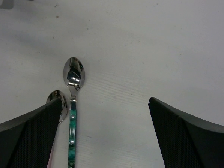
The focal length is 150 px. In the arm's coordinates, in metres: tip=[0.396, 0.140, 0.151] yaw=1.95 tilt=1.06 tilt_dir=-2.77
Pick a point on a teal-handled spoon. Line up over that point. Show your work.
Teal-handled spoon: pixel (74, 76)
Spot straight below the gripper: (105, 102)
Offset right in the image ≈ -0.057 m
Offset up in the image ≈ 0.048 m
Image right, in the arm's axes = (cos(yaw), sin(yaw)) = (cos(1.95), sin(1.95)) = (-0.370, 0.929)
Image up, in the arm's axes = (-sin(yaw), cos(yaw)) = (-0.929, -0.370)
Move = offset right × image right + offset up × image up = -0.057 × (-0.370, 0.929) + 0.048 × (-0.929, -0.370) = (-0.024, -0.071) m
New position = tip + move = (0.396, 0.140) + (-0.024, -0.071) = (0.372, 0.069) m
Distance to move = √((-0.024)² + (-0.071)²) = 0.075 m
Lined up before moving (within 0.02 m)? 0.075 ≥ 0.02, so no
